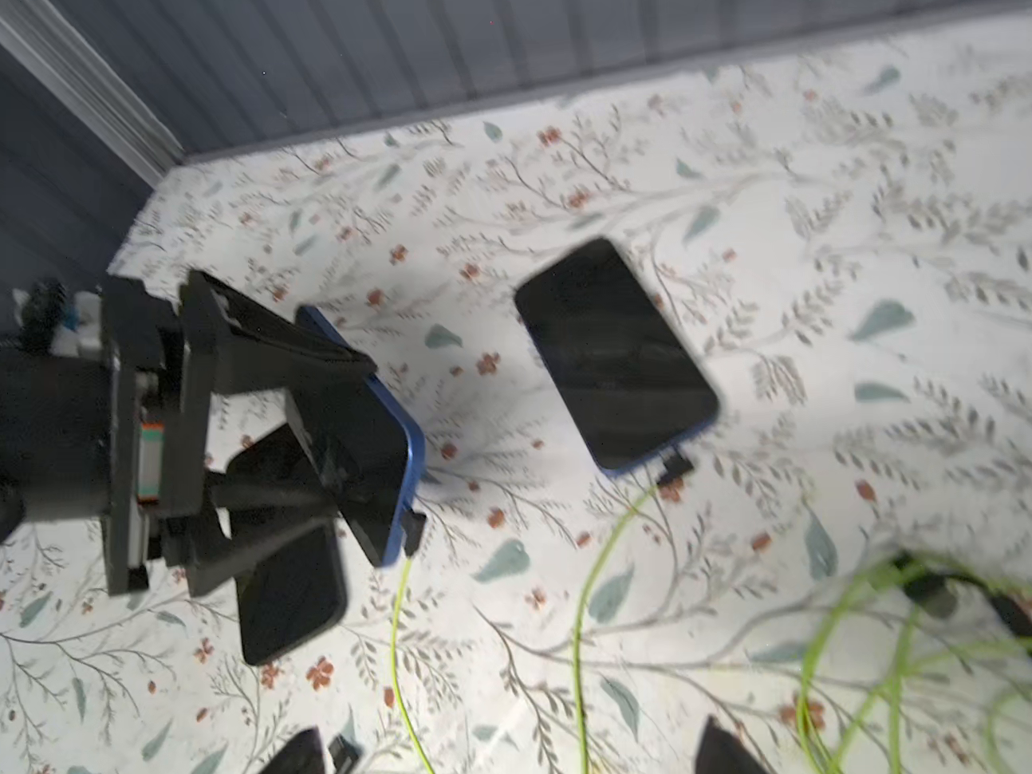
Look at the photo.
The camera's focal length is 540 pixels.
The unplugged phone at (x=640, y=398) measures 7 centimetres across.
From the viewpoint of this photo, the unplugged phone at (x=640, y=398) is 29 centimetres away.
